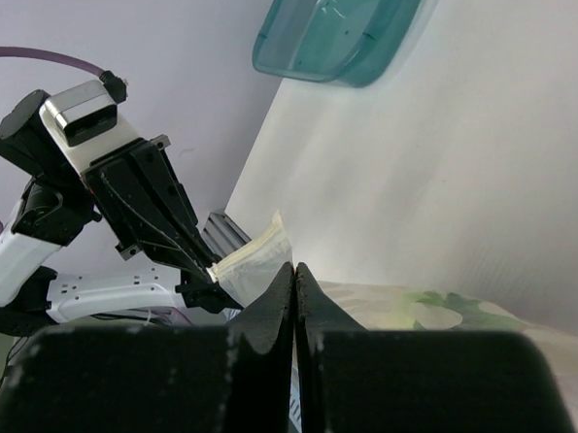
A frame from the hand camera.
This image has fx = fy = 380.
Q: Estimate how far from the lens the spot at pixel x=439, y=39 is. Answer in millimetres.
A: 502 millimetres
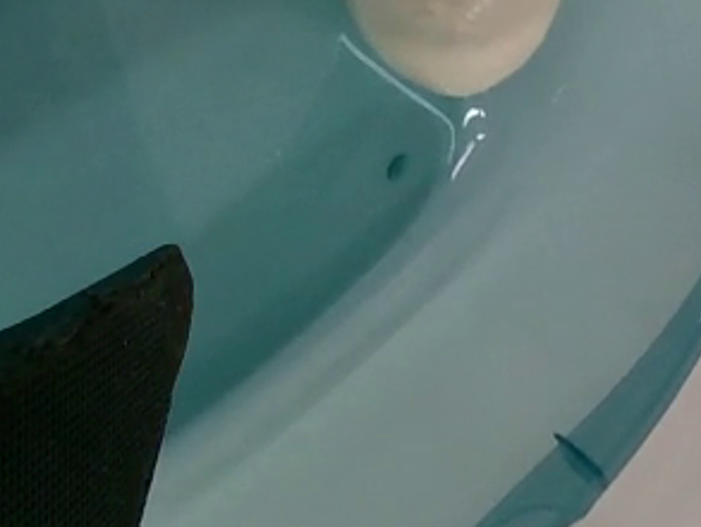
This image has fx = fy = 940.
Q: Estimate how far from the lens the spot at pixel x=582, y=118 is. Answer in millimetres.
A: 324 millimetres
